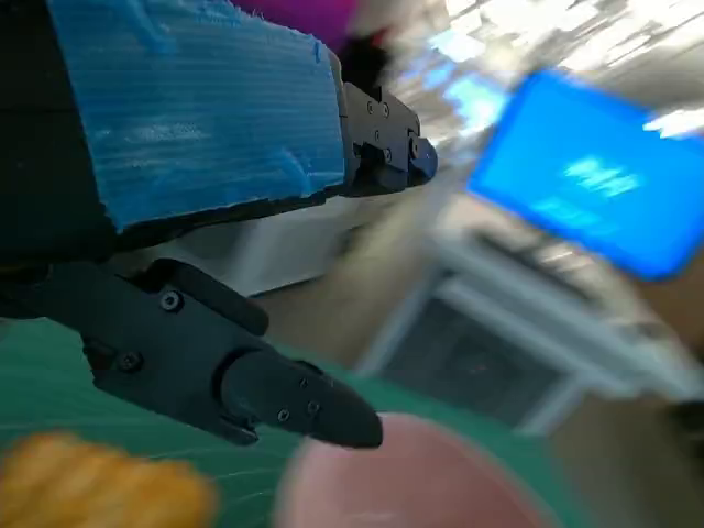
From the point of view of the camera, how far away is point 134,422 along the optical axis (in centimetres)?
30.8

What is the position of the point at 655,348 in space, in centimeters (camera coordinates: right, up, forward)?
(77.3, -20.7, 108.4)

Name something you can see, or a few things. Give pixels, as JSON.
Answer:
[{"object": "blurred bread", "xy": [105, 493]}]

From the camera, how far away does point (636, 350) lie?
1011mm

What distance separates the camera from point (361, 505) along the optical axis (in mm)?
302

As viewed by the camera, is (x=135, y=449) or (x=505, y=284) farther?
(x=505, y=284)

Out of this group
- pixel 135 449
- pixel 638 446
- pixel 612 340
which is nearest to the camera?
pixel 135 449

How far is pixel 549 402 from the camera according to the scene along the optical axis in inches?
46.26

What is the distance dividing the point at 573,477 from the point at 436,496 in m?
1.868

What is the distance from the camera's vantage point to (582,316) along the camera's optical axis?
40.88 inches

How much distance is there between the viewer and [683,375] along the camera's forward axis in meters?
0.992

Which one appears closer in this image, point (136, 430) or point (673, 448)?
point (136, 430)

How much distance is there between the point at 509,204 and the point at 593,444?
159.8cm

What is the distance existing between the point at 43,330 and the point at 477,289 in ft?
3.030

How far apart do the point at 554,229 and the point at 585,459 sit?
139.4cm

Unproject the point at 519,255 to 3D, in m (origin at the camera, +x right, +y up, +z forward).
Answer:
(0.456, 0.030, 1.162)

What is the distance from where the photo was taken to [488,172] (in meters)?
1.133

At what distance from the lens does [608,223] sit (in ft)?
3.599
